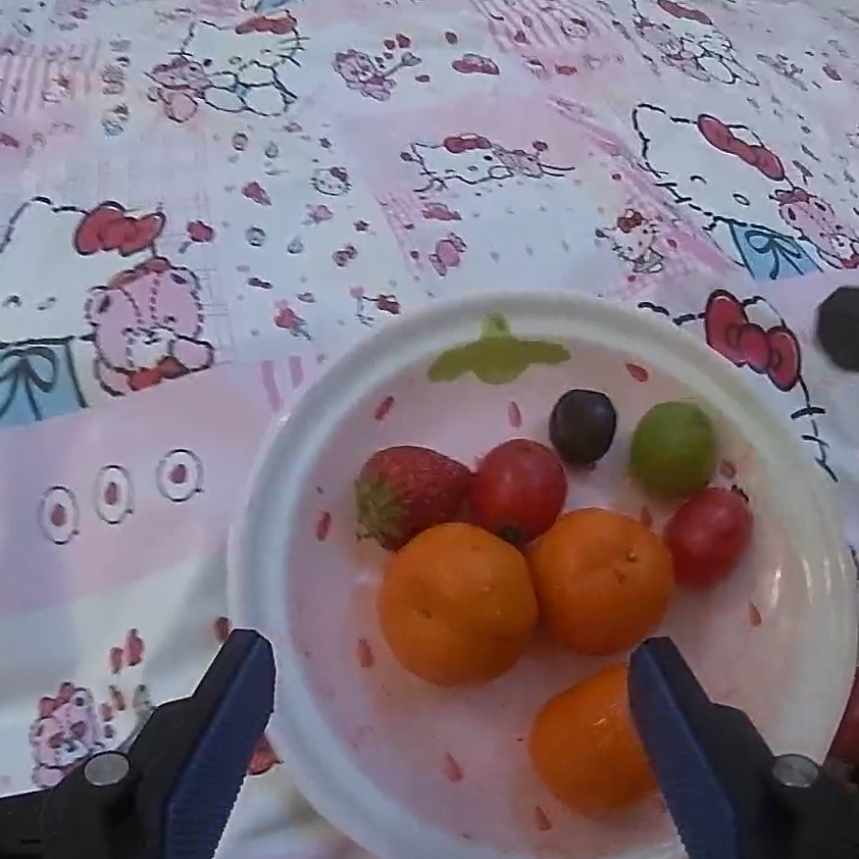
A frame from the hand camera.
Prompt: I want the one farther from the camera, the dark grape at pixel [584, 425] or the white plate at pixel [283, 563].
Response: The dark grape, I'd say.

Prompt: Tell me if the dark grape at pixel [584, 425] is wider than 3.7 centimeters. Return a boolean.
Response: False

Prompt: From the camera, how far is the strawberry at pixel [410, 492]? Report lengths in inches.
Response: About 7 inches.

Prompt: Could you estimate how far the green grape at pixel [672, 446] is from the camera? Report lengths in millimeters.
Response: About 197 millimeters.

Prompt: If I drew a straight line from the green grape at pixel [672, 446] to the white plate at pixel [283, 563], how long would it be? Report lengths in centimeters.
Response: I get 13 centimeters.

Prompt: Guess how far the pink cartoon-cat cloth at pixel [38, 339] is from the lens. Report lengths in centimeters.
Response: Looks like 18 centimeters.

